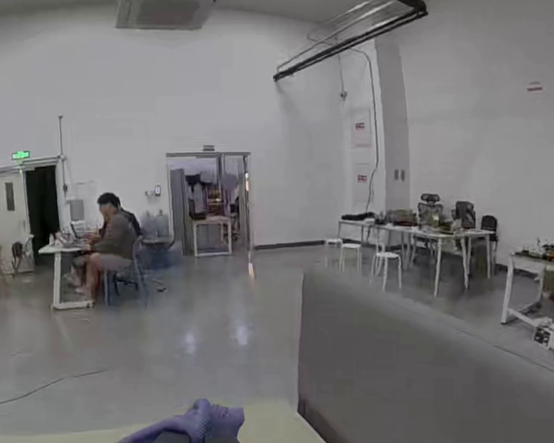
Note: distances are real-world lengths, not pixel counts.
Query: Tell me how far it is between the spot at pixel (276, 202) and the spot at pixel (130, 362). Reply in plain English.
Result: About 5.65 m apart.
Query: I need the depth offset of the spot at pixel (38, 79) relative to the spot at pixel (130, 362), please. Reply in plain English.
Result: It's 2.92 m deeper.
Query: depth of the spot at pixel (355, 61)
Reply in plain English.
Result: That's 7.76 m.
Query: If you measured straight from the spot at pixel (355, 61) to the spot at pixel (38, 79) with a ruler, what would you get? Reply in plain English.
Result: Estimated: 6.68 m.
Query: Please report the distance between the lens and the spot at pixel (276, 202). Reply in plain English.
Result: Estimated at 7.78 m.
